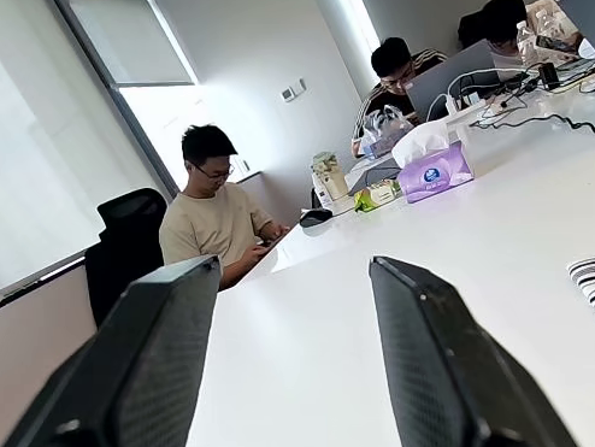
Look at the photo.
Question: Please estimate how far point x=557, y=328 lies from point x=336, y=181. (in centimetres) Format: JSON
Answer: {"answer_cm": 99.5}

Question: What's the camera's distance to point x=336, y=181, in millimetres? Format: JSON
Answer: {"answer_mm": 1213}

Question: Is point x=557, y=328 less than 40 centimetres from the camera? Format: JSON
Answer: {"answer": true}

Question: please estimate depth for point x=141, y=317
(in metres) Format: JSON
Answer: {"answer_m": 0.066}

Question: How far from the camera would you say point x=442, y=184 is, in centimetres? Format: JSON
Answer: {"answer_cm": 68.9}

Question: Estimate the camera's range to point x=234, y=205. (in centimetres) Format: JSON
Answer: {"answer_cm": 162.6}

